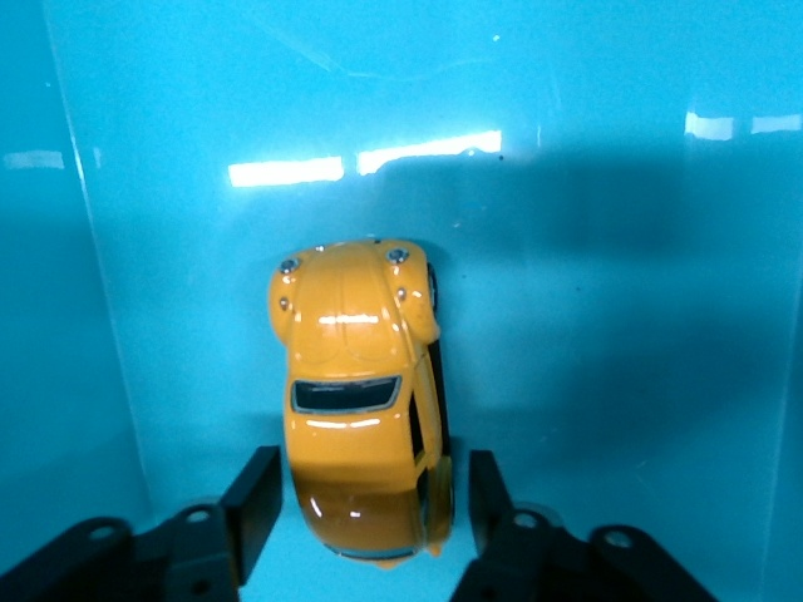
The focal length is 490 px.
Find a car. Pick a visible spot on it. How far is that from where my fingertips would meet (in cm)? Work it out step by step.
Where the fingertips would meet: pixel (374, 490), depth ≈ 16.4 cm
Car: pixel (358, 390), depth ≈ 12.5 cm
Ahead = object depth - fingertip depth = 12.5 - 16.4 = -3.9 cm
Right of the fingertips ≈ -0.2 cm
Down from the fingertips ≈ -4.1 cm
Distance = √(ahead² + right² + down²) = √((-3.9)² + (-0.2)² + (-4.1)²) = 5.7 cm
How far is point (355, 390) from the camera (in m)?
0.125
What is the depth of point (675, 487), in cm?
15.7
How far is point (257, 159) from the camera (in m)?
0.153
